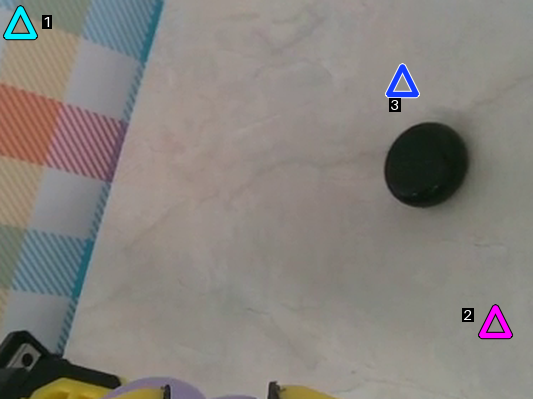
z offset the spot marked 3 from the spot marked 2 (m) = 0.082
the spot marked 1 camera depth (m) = 0.664
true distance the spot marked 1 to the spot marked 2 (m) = 0.627
